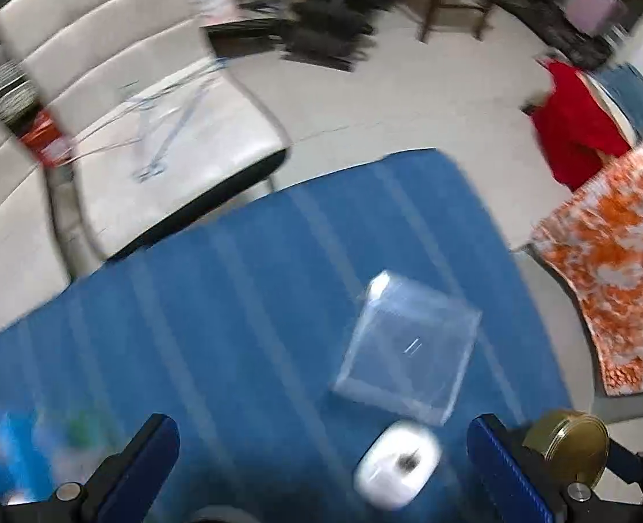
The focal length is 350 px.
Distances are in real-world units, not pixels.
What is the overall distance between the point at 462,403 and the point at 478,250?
11.6 cm

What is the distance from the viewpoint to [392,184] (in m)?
0.27

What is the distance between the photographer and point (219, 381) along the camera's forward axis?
21.7 cm

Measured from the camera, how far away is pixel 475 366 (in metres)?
0.23

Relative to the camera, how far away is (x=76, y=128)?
0.64 metres

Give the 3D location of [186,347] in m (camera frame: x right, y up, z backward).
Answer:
(-0.092, -0.056, -0.223)

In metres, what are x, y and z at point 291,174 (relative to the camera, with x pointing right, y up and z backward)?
(-0.096, 0.280, -1.110)

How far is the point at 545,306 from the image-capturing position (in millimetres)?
546

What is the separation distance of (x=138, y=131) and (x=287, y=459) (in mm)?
717

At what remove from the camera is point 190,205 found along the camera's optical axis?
1.989ft

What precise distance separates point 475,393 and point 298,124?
44.96 inches

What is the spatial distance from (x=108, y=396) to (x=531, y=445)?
0.942ft

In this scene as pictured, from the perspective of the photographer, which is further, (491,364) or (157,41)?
(157,41)

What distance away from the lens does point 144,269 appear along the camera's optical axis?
24.0 cm

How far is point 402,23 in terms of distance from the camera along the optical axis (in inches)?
57.97

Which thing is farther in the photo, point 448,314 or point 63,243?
point 63,243

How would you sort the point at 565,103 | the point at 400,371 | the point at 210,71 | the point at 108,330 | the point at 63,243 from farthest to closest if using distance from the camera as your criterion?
the point at 565,103
the point at 210,71
the point at 63,243
the point at 108,330
the point at 400,371

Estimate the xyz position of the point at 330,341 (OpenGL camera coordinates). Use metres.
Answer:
(0.006, -0.053, -0.229)

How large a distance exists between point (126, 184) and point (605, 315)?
0.93 meters

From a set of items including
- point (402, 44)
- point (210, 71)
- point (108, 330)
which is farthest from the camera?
point (402, 44)

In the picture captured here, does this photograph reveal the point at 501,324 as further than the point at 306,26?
No

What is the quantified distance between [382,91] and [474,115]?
15.08 inches

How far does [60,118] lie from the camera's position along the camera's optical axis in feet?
1.96
